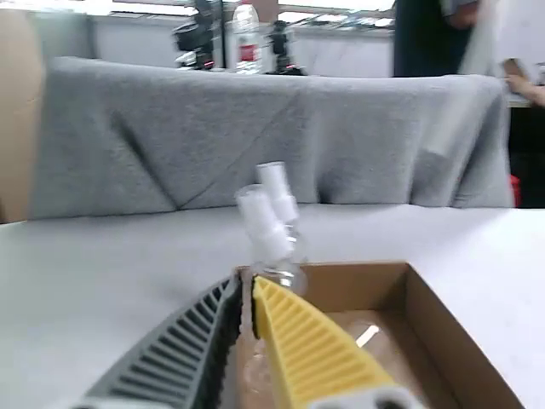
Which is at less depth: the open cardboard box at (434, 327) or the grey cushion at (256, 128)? the open cardboard box
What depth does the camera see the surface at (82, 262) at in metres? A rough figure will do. 0.40 m
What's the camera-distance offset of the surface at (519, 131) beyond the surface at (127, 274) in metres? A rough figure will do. 1.45 m
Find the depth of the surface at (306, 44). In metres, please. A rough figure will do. 1.92 m
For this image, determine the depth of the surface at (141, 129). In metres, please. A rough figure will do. 0.35 m
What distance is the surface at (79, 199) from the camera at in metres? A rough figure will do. 0.42 m
